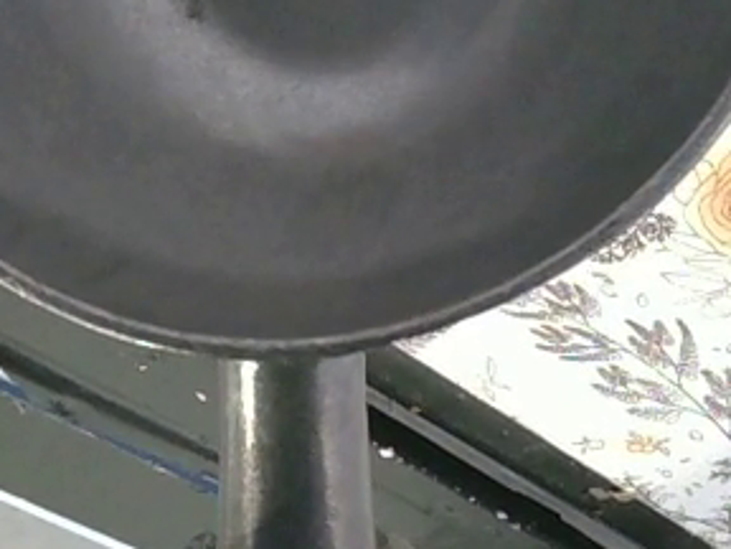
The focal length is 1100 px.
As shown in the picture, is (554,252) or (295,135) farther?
(295,135)

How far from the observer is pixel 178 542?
1.344 ft

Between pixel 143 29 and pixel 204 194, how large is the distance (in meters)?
0.02

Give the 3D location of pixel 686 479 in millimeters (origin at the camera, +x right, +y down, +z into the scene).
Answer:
(107, 69, 368)

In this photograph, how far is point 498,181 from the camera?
0.10 metres

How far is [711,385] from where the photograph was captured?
0.33 m

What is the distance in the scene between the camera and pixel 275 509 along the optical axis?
10.4cm

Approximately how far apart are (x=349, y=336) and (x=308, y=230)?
0.058ft

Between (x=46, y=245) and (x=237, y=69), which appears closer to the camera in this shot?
(x=46, y=245)

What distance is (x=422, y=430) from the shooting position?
0.36 meters

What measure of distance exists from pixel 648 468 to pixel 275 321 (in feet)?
0.95

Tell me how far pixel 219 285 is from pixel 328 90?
0.03 metres

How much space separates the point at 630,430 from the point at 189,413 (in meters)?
0.14

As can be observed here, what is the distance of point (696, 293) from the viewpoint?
0.30 metres

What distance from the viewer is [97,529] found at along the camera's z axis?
0.41m

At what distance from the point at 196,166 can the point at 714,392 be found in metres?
0.25

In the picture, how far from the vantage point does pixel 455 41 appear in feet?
0.38

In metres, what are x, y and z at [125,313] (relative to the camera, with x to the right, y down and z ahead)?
(-0.021, 0.004, 0.096)

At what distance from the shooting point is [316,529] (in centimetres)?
10.4

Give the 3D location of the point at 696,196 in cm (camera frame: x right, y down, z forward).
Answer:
(7.9, -1.8, 27.2)
